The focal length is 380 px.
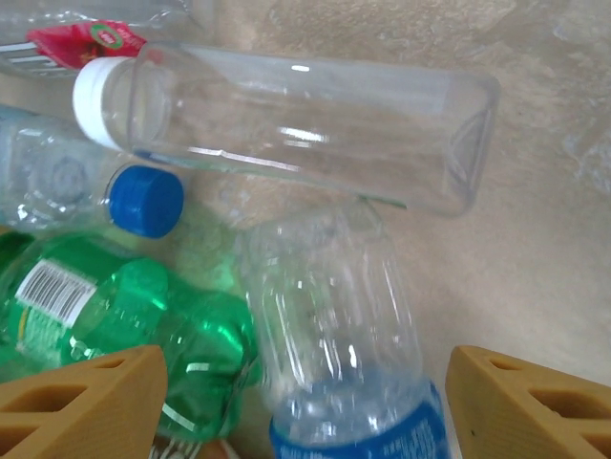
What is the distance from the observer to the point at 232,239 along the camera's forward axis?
0.633 ft

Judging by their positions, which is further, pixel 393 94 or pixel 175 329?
pixel 175 329

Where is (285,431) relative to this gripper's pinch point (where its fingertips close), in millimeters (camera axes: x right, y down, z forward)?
(-7, 37, 36)

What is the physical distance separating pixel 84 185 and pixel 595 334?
23.1 centimetres

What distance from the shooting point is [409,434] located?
120 millimetres

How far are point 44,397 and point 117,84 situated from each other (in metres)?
0.121

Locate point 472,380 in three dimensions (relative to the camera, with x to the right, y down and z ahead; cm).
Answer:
(3.7, 3.3, 8.1)

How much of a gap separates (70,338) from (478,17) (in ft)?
0.700

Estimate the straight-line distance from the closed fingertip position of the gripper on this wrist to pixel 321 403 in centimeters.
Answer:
4.4

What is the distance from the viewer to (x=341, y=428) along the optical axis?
0.120m

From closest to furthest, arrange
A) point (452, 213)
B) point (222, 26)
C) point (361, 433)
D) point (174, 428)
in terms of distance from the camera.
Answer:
point (361, 433), point (174, 428), point (452, 213), point (222, 26)

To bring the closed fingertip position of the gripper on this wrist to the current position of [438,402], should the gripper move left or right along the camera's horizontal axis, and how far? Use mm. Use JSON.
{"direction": "right", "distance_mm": 48}

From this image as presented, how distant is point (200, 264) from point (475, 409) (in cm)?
15.1

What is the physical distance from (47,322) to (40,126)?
0.290 feet

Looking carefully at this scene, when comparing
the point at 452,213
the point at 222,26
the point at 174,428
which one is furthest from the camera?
the point at 222,26

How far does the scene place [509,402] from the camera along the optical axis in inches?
2.62

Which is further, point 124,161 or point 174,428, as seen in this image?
point 124,161

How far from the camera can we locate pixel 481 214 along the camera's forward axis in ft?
0.529

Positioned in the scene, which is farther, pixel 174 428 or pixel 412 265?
pixel 412 265

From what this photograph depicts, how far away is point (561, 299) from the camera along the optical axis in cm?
15.4

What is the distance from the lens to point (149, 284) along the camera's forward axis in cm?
16.0

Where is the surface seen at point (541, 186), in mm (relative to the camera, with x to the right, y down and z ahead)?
(99, -17, 155)

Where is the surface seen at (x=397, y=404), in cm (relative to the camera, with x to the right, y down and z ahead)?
(3.1, 5.9, 12.5)

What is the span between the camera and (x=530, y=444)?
0.201 feet

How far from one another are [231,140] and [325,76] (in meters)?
0.039

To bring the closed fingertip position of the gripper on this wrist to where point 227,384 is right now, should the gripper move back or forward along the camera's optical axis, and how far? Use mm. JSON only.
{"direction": "forward", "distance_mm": 52}

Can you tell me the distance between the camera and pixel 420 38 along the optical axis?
0.543 feet
